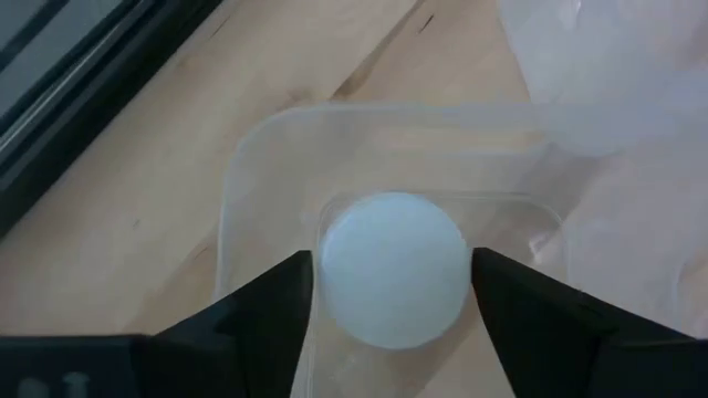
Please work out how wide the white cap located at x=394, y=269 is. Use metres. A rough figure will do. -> 0.04 metres
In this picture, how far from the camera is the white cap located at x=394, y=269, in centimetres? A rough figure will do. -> 10 centimetres
